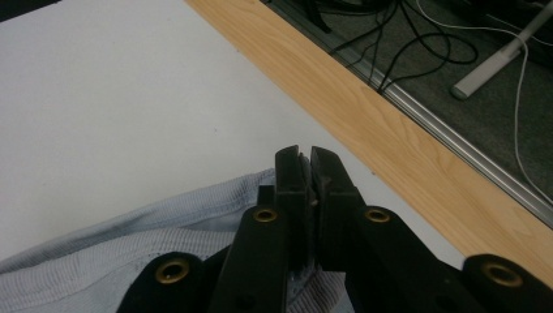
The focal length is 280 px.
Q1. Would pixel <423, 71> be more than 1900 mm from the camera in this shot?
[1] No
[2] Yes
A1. [1]

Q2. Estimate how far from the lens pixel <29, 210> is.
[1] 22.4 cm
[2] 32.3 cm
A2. [1]

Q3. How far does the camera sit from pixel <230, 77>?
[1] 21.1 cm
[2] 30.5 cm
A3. [2]

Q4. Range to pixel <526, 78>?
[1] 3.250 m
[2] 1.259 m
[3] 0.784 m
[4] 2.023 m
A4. [2]

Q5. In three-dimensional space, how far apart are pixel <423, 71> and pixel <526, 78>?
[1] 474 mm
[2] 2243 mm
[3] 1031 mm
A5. [1]

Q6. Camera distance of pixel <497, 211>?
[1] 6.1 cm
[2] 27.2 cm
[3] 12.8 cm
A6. [2]

